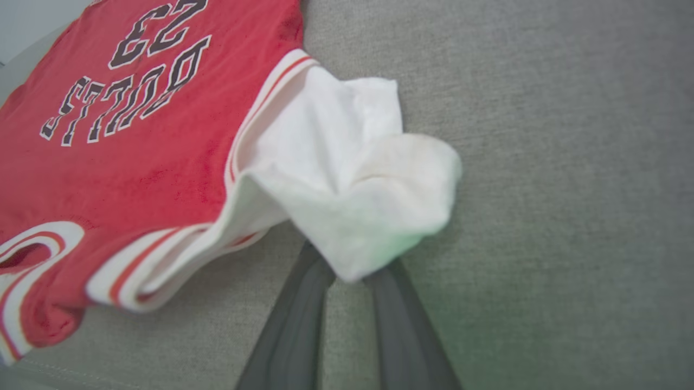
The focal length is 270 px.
Q: distance between pixel (620, 232) and pixel (538, 191)?
a. 2.9 centimetres b. 4.5 centimetres c. 1.9 centimetres
a.
I want to know how far pixel (596, 19) is from the camera.
a. 7.8 centimetres b. 11.9 centimetres c. 5.1 centimetres
b.
Which one is more in the foreground, pixel (538, 191) or pixel (179, 204)?
a. pixel (179, 204) b. pixel (538, 191)
b.
